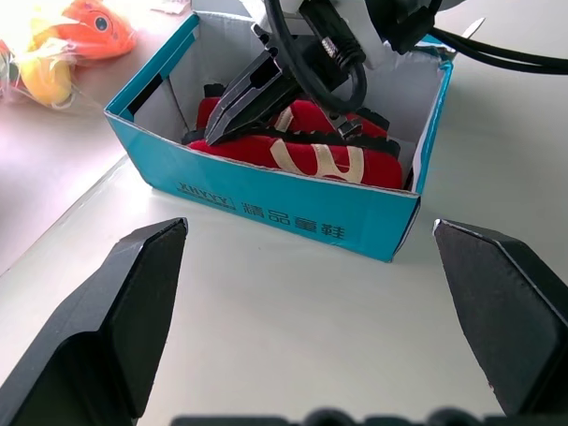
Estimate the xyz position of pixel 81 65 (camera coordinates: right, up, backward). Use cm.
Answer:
(-20.8, 15.3, -37.5)

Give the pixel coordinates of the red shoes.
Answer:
[309, 156]

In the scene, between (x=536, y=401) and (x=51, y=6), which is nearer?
(x=536, y=401)

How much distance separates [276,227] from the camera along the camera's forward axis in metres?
0.292

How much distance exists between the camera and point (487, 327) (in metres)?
0.079

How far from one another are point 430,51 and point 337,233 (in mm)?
146

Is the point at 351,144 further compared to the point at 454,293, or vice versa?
the point at 351,144

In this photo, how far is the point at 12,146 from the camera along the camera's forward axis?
0.352 m

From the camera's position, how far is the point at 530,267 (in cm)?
7.0

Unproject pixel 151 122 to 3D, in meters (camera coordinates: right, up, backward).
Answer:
(-0.105, 0.072, -0.290)

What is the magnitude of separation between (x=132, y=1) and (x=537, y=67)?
0.441 meters

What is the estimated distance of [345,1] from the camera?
16.9cm

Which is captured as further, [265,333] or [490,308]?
[265,333]

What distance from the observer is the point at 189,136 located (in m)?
0.291

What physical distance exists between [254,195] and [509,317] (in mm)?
199

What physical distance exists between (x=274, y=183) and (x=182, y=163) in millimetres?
69

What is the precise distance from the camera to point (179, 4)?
46.3 cm

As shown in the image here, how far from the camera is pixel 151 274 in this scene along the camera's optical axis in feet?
0.247
